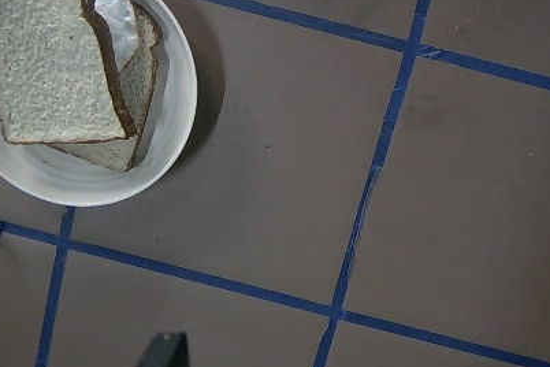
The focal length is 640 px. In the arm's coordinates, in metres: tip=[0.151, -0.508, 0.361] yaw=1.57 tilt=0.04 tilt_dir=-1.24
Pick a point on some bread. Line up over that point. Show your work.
Bread: pixel (56, 85)
Spot straight below the gripper: (364, 128)
Error right in the picture: about -0.237 m
Error up in the picture: about 0.043 m
Picture right, in the arm's axes = (cos(yaw), sin(yaw)) = (cos(1.57), sin(1.57)) = (0.001, 1.000)
Picture up, in the arm's axes = (-sin(yaw), cos(yaw)) = (-1.000, 0.001)
Move = error right * picture right + error up * picture up = -0.237 * (0.001, 1.000) + 0.043 * (-1.000, 0.001) = (-0.043, -0.237) m
Target = tip + move = (0.151, -0.508) + (-0.043, -0.237) = (0.108, -0.745) m
Length of the move = sqrt((-0.043)^2 + (-0.237)^2) = 0.241 m
Lined up before the move (within 0.02 m)? 0.241 >= 0.02, so no
